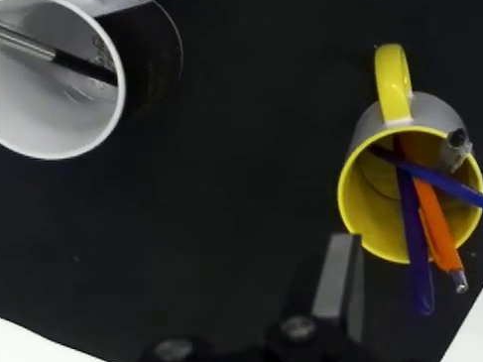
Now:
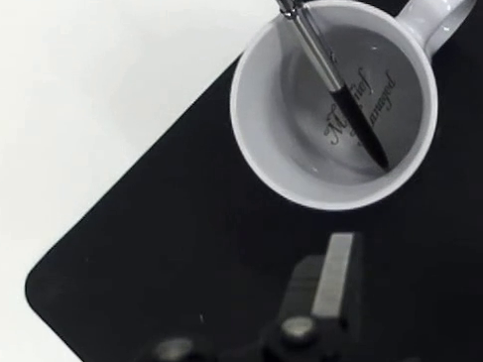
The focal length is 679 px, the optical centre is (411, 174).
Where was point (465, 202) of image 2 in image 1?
[229, 94]
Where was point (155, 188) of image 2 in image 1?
out of view
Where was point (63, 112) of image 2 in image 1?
out of view
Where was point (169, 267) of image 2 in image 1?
[32, 229]
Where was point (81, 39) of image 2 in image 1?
out of view
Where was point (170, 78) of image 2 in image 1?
out of view
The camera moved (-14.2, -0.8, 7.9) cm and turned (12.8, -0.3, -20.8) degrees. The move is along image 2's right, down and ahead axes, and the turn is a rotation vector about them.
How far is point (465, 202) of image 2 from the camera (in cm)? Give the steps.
Match in image 1: (229, 94)
Lens distortion: small
Corrected for the turn = (229, 94) rotated by (-12.8, 0.3, 20.8) degrees = (247, 185)
Disparity in x = 247 - 465 = -218 px
Pixels from centre = 247 - 411 = -164 px
Depth = (focal length * move right - pixels from centre * move ahead) / disparity = (679 * (-14.2) - (-164) * 7.9) / (-218) = (-9641.8 - (-1295.6)) / (-218) = -8346.2 / (-218) = 38.3 cm
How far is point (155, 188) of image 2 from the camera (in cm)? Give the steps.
Match in image 1: out of view, so can't triangulate
Estimated depth ≈ 39.6 cm
